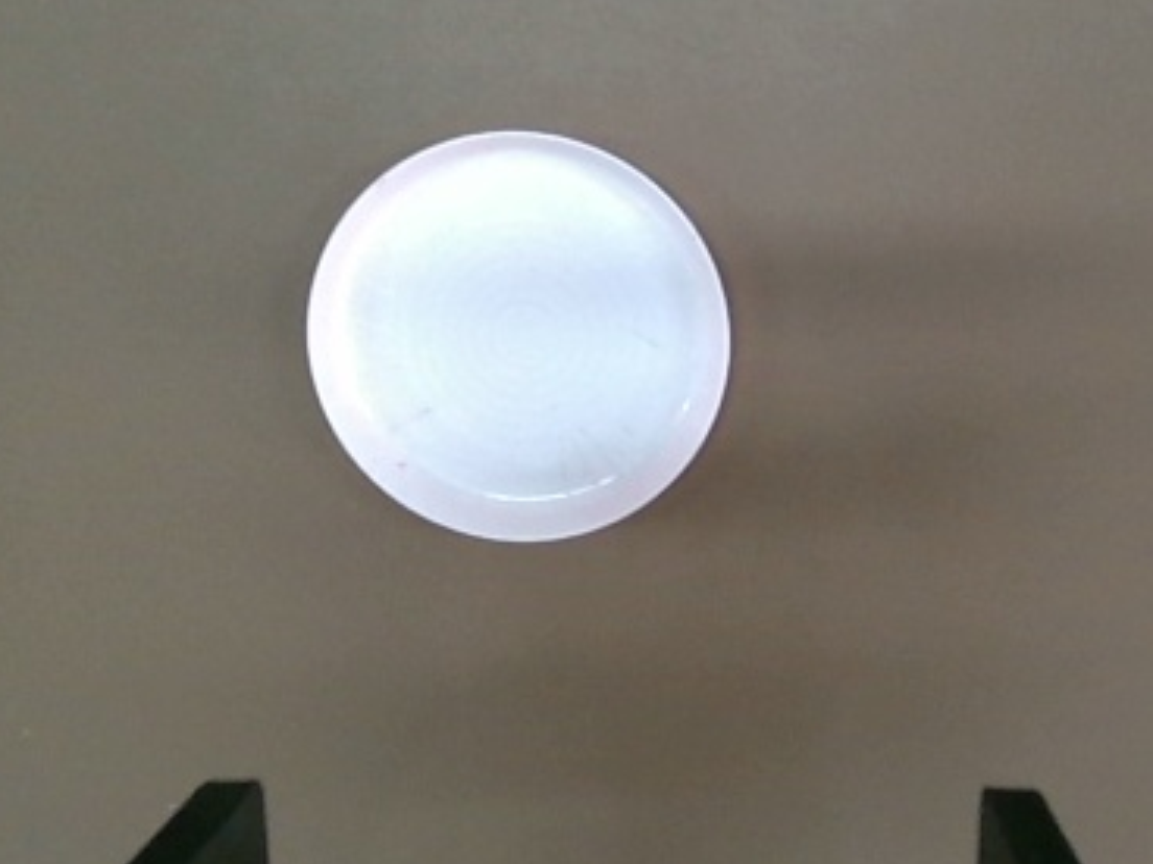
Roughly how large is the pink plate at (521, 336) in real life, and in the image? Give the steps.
True size: about 18.6 cm
Edge pixels: (308, 338), (731, 338)
Size in the image = 731 - 308 = 423 px
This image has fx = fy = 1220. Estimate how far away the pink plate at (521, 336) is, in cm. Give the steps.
Depth = focal length * true size / size in the image = 1220 * 18.6 / 423 = 53.6 cm
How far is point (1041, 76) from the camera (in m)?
0.530
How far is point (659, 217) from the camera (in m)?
0.531
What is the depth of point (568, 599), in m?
0.581
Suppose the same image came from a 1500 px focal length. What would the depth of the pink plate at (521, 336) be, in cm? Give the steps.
Depth = focal length * true size / size in the image = 1500 * 18.6 / 423 = 66.0 cm
